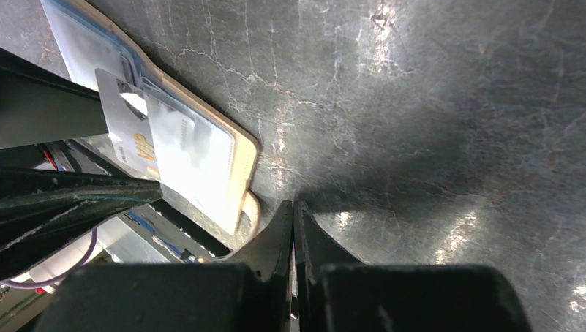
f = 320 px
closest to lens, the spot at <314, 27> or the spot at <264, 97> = the spot at <314, 27>
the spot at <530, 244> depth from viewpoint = 0.089 m
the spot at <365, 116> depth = 0.099 m
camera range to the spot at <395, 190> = 0.109 m
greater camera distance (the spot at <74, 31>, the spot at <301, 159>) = the spot at <74, 31>
